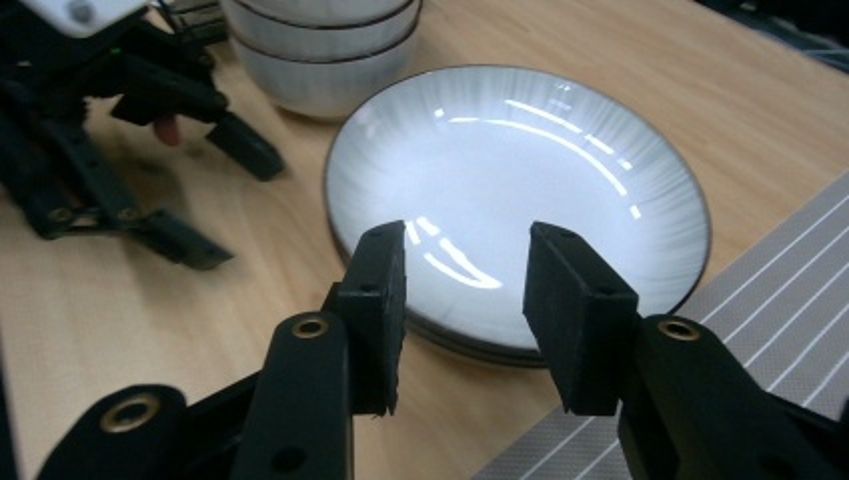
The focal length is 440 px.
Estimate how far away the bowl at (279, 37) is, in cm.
23.3
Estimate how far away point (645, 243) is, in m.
0.22
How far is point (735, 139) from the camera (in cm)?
31.0
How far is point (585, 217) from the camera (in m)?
0.24
